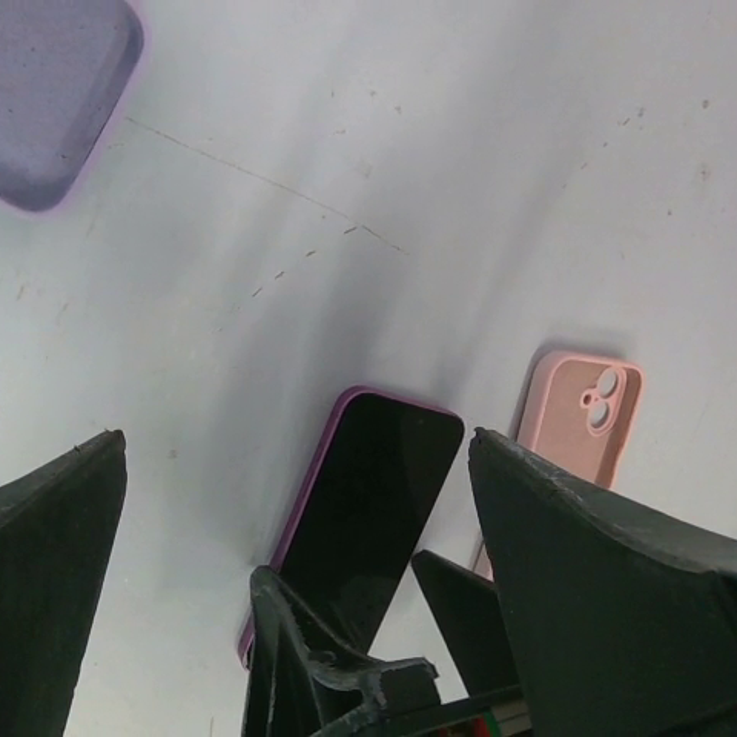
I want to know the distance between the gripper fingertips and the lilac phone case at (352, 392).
About 0.115 meters from the lilac phone case at (352, 392).

